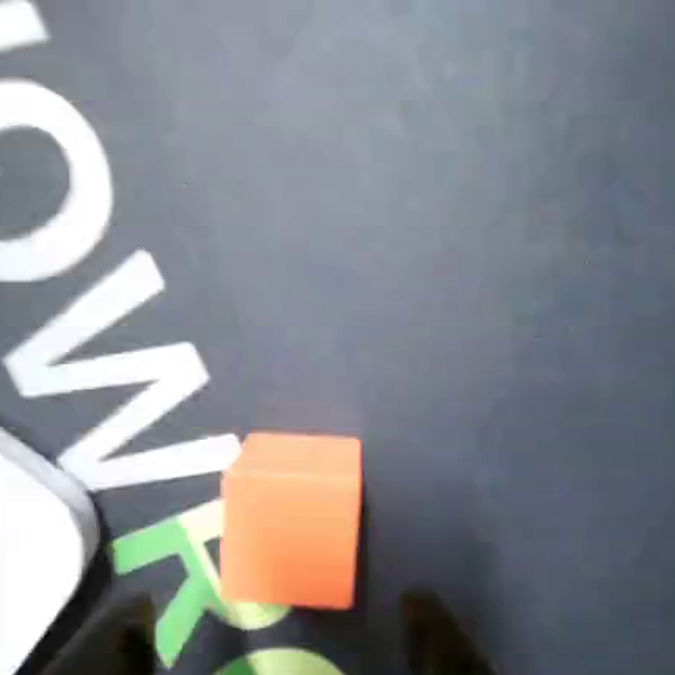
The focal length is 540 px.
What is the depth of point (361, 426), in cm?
12.1
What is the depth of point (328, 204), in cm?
11.1
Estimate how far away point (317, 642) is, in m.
0.137
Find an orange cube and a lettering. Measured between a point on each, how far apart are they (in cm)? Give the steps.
Orange cube: pixel (289, 520), depth ≈ 10.0 cm
Lettering: pixel (68, 314), depth ≈ 11.7 cm
Difference in the image plane ≈ 6.3 cm
Depth difference = 11.7 - 10.0 = 1.7 cm
Straight-line distance = √(difference in the image plane² + depth difference²) = √(6.3² + 1.7²) = 6.5 cm
